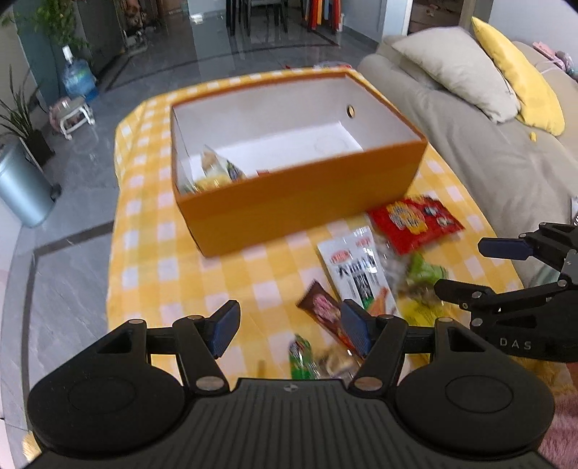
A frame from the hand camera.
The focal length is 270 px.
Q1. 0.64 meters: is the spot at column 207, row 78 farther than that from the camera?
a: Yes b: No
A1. a

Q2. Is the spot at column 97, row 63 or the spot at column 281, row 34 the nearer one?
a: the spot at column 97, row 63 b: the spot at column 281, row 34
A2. a

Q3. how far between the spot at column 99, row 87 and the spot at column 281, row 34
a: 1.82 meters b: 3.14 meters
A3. a

